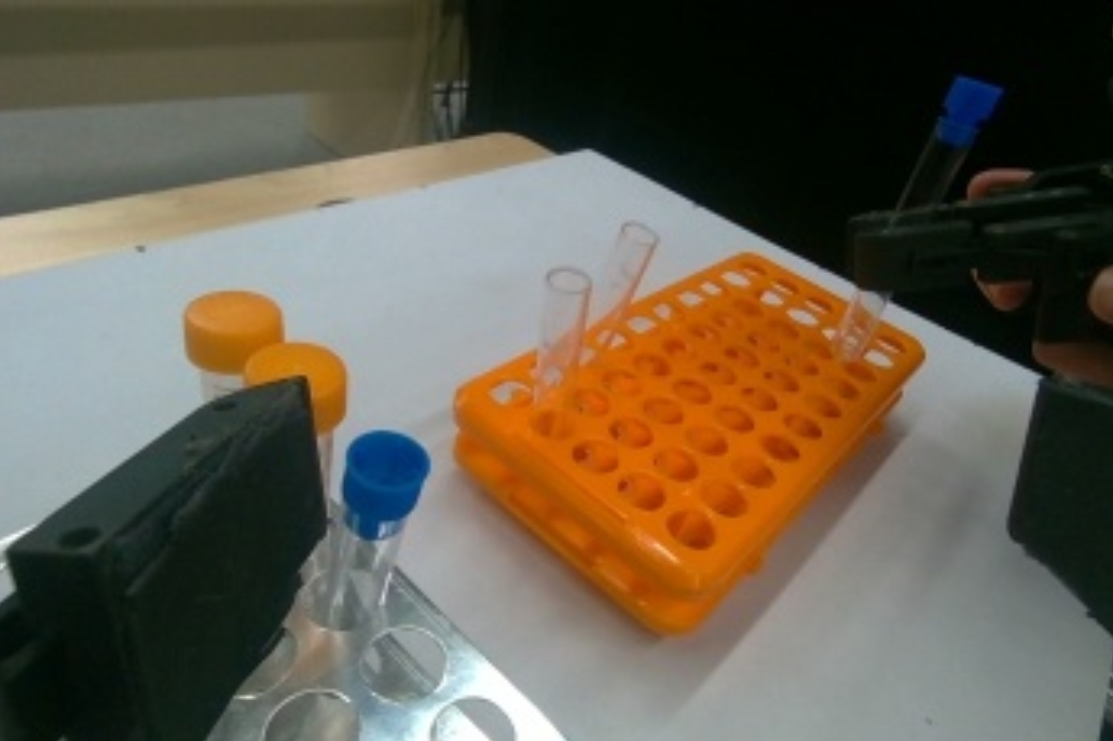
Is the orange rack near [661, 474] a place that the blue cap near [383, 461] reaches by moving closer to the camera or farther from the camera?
farther

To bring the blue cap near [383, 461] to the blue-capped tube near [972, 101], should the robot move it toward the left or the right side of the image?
right

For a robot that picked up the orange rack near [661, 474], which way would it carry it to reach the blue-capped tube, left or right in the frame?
right

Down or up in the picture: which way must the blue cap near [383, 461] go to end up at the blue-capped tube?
up

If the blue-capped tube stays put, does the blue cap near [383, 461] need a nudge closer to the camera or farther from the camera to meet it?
farther

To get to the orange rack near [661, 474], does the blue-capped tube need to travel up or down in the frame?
down

